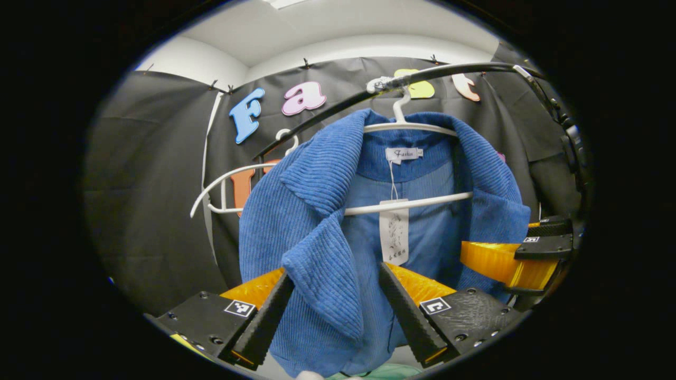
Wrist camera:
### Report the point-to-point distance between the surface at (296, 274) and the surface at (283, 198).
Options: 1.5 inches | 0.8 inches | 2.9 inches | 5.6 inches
2.9 inches

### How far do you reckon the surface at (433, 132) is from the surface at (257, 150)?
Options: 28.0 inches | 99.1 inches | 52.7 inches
28.0 inches

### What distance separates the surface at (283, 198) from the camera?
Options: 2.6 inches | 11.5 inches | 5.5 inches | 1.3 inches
5.5 inches

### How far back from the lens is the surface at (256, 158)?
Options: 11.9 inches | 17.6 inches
17.6 inches

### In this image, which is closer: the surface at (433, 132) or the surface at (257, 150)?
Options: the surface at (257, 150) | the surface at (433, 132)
the surface at (433, 132)

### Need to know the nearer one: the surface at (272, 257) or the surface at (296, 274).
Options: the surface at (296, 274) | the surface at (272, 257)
the surface at (296, 274)

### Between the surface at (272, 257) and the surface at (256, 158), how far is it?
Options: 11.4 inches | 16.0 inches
16.0 inches

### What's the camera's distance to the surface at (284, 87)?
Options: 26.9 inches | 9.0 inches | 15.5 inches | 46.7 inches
26.9 inches

